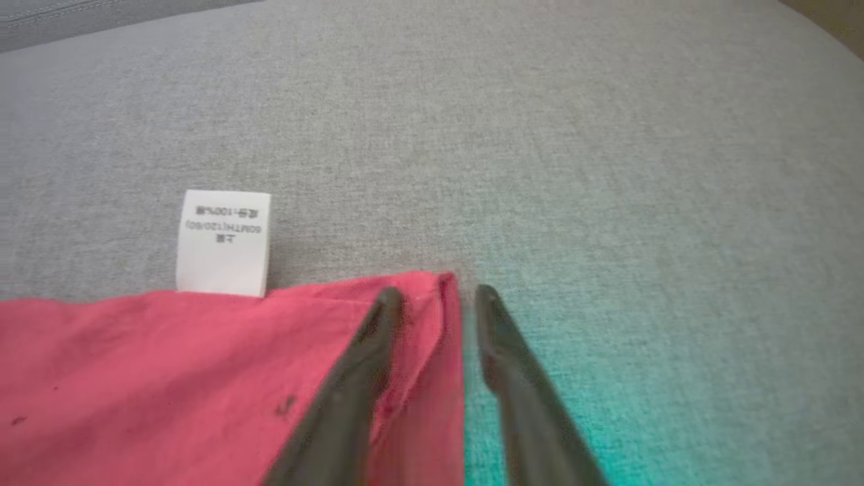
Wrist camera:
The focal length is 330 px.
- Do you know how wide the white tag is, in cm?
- 2.8cm
